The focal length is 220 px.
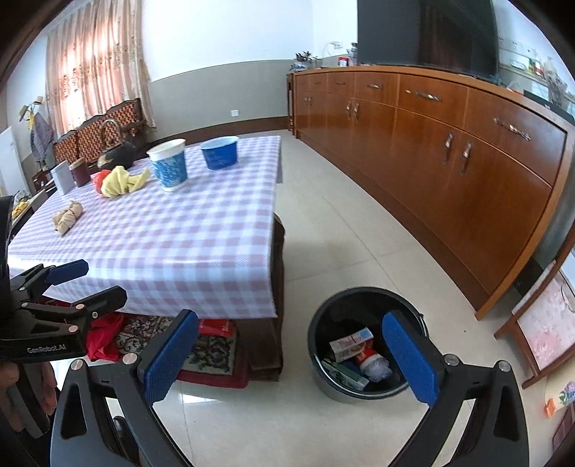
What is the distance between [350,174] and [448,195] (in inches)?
31.70

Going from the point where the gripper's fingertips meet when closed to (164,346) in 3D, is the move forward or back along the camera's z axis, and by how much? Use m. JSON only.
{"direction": "back", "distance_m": 0.057}

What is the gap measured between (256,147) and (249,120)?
2364 millimetres

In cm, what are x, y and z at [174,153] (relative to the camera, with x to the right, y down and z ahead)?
(-19.8, -16.2, 31.7)

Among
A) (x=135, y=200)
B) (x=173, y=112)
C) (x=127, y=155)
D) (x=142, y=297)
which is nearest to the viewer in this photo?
(x=142, y=297)

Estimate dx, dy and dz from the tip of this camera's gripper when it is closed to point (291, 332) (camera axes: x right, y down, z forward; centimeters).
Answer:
(0.5, 21.8, 50.2)

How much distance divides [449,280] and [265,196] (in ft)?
2.775

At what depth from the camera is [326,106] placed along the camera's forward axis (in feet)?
4.588

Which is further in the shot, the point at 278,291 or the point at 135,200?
the point at 278,291

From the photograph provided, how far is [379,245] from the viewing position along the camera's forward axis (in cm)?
91.1

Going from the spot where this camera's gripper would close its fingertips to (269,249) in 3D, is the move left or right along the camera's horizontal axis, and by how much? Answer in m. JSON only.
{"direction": "left", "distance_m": 0.022}

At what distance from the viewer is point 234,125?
7.887 ft

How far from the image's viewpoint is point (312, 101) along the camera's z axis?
5.221 ft

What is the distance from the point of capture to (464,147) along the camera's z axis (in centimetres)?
53.0

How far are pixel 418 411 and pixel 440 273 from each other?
0.577 metres

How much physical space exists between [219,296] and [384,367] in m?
0.437

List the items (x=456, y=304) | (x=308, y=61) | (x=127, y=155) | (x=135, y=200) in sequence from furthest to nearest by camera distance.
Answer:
(x=308, y=61) > (x=456, y=304) > (x=127, y=155) > (x=135, y=200)

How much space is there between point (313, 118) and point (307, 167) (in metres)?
0.540

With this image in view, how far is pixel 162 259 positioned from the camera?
0.223m

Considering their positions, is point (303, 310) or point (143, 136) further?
point (143, 136)

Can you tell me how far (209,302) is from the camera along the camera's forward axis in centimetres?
24.4

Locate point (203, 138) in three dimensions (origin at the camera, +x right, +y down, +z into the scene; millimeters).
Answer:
(-1094, -1392, 2405)

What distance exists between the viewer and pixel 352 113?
113.7 centimetres

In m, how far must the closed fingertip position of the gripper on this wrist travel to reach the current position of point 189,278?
0.140

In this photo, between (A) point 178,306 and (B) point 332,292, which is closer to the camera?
(A) point 178,306

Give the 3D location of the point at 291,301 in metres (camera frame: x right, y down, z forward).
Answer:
(0.005, 0.177, 0.716)

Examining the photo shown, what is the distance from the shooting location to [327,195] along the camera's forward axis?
4.050ft
